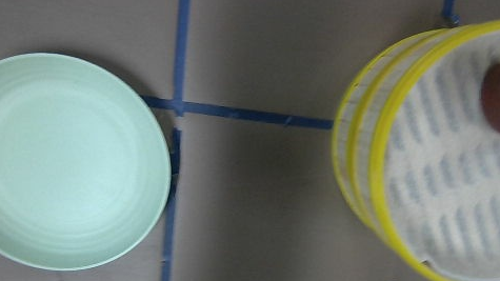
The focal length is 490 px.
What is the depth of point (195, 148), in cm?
47.3
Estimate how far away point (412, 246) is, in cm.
41.6
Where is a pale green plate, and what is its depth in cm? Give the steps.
Position in the image: (54, 162)
Opposite edges: (53, 55), (53, 268)
Size in pixels = 268 - 55 = 213 px
True size: about 19.7 cm
Distance from the camera = focal length * true size / size in pixels = 490 * 19.7 / 213 = 45.3 cm
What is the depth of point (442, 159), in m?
0.408
